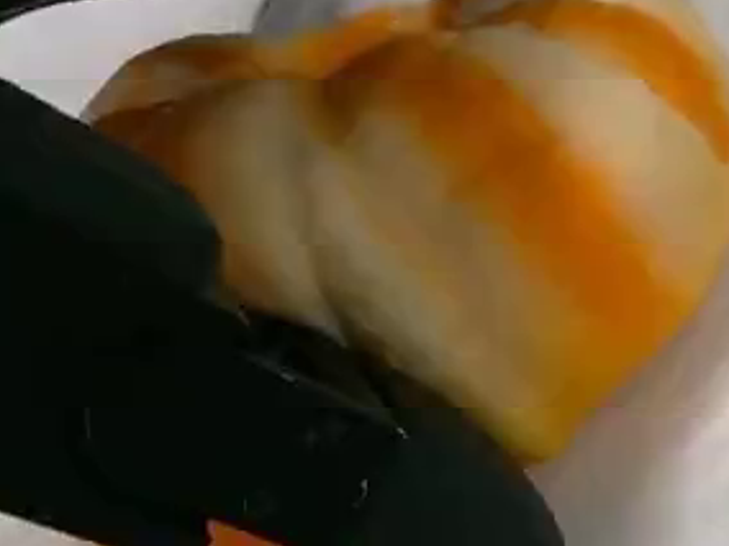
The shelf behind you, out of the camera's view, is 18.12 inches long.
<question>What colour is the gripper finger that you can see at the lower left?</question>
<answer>Black</answer>
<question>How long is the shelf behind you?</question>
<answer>18.12 inches</answer>
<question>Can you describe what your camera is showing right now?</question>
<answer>A rounded, bun-like object with orange and cream stripes fills much of the view, close to the camera. A dark gripper part covers the lower left, and the background is pale. The picture is rather blurry.</answer>
<question>What's the as-the-crow-flies distance from the striped orange-and-cream bun at (460, 188) to the spot at pixel (365, 126), in centimeters?</question>
<answer>1.3 cm</answer>
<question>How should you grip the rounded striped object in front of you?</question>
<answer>Close on it gently from its sides, using light force in case it is soft.</answer>
